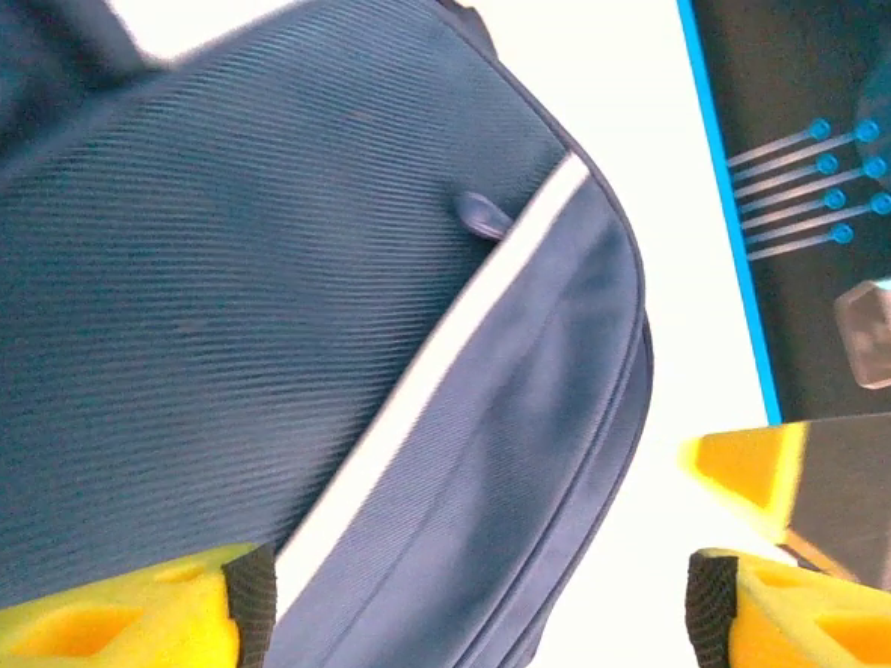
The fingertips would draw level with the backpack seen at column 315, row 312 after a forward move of 3.3 in.
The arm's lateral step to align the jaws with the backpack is 1.8 in left.
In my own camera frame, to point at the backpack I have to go up.
